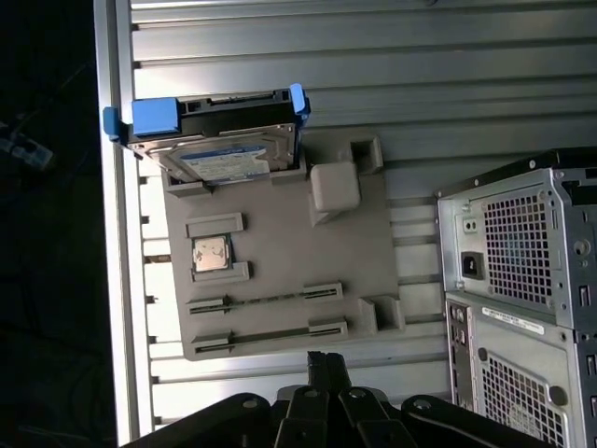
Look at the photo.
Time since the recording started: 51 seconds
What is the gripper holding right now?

Nothing

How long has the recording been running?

51 seconds

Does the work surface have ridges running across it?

Yes

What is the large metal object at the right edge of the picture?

It is a silver and black computer case with mesh vents.

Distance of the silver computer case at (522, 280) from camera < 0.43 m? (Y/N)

Y

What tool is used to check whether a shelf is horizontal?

A spirit level

